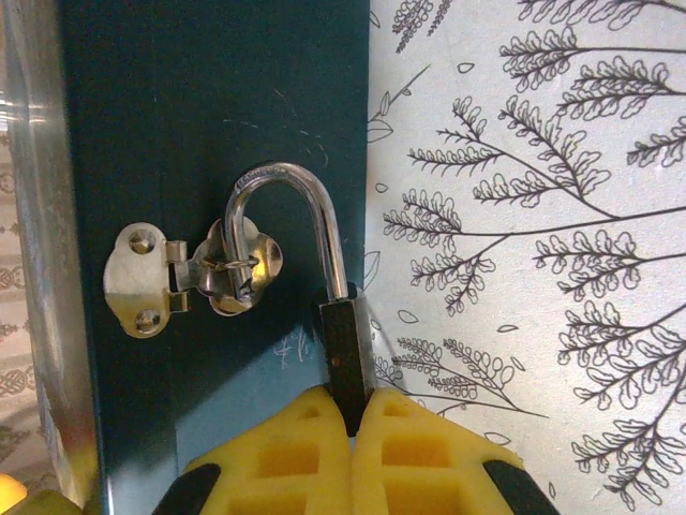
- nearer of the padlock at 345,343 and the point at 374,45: The padlock at 345,343.
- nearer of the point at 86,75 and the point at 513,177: The point at 86,75.
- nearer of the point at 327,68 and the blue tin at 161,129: The blue tin at 161,129.
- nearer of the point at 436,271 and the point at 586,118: The point at 586,118.
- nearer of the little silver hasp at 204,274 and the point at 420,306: The little silver hasp at 204,274.
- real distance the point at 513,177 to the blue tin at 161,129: 2.8 inches.
